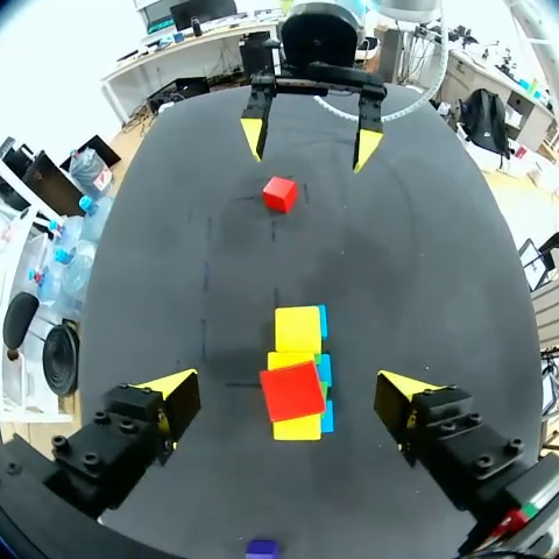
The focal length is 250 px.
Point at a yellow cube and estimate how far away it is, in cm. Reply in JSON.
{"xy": [296, 323], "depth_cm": 16.6}
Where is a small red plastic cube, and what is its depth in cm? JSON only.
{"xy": [281, 191], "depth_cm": 28.0}
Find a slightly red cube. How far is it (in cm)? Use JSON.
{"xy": [291, 389], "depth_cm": 12.6}
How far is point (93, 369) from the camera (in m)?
0.25
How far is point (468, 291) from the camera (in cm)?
24.7
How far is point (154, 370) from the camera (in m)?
0.25
